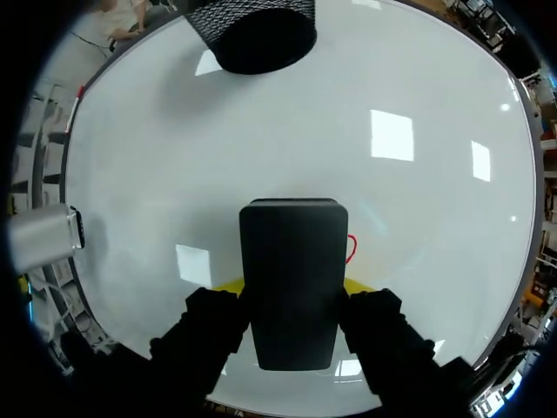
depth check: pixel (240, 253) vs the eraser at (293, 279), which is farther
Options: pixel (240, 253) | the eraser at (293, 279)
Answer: pixel (240, 253)
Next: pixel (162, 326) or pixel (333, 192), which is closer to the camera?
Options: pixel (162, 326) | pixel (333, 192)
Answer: pixel (333, 192)
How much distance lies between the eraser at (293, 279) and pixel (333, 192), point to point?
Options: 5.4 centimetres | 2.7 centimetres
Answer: 5.4 centimetres
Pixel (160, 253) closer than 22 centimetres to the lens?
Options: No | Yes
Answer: Yes
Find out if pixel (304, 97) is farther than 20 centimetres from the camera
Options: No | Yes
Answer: No
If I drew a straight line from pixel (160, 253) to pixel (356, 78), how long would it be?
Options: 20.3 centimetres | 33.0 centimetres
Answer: 20.3 centimetres
